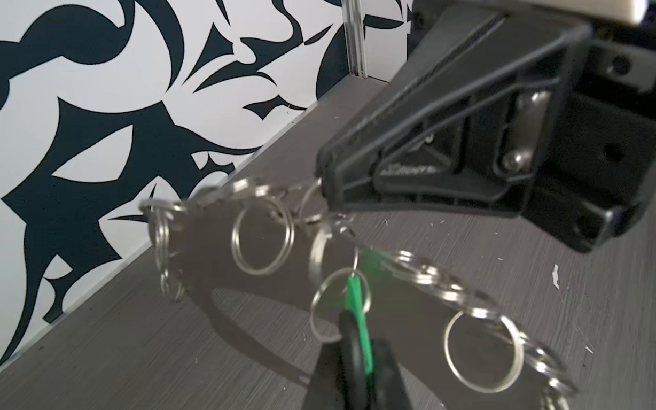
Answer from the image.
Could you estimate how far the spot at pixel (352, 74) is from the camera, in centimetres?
93.3cm.
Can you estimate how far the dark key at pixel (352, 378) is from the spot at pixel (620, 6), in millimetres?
127mm.
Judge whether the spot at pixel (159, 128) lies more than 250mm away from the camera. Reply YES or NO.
YES.
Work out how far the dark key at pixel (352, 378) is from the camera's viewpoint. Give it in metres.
0.081m.
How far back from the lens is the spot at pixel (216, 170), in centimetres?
72.6cm.
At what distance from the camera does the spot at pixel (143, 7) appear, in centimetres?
51.1cm.
